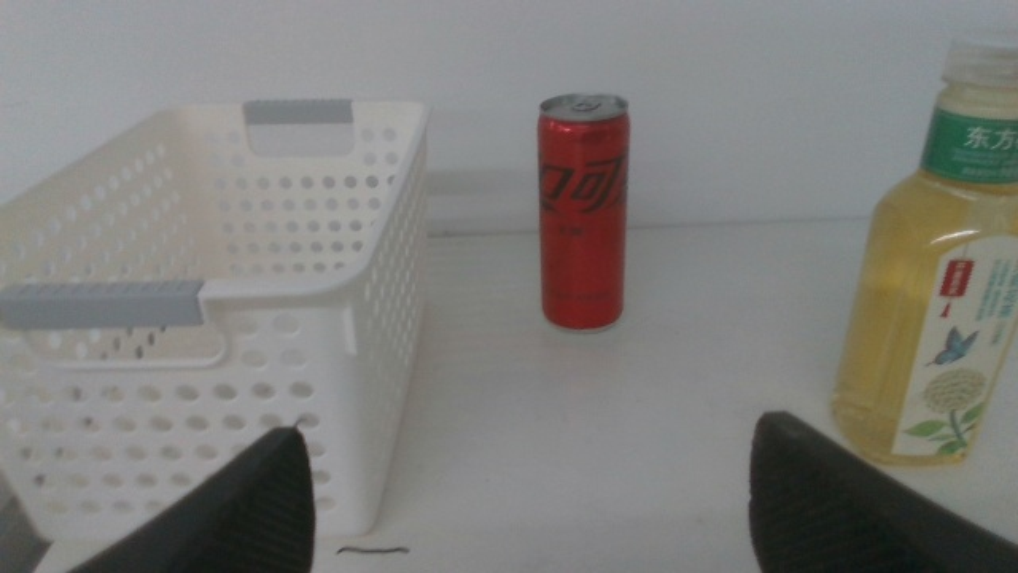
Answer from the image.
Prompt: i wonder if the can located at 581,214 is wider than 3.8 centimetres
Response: yes

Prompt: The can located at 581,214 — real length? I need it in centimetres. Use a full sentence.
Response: The maximum extent of the can located at 581,214 is roughly 15.2 centimetres.

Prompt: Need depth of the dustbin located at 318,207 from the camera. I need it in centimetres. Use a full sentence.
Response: The depth of the dustbin located at 318,207 is 49.4 centimetres.

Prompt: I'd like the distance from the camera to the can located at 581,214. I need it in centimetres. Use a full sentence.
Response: In this image, the depth of the can located at 581,214 is roughly 43.7 centimetres.

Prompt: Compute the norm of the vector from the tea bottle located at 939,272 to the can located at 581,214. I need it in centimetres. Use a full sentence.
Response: The distance from the tea bottle located at 939,272 to the can located at 581,214 is 19.5 centimetres.

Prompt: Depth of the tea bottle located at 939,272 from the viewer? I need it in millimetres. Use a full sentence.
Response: Looking through the camera, the tea bottle located at 939,272 is about 304 millimetres away.

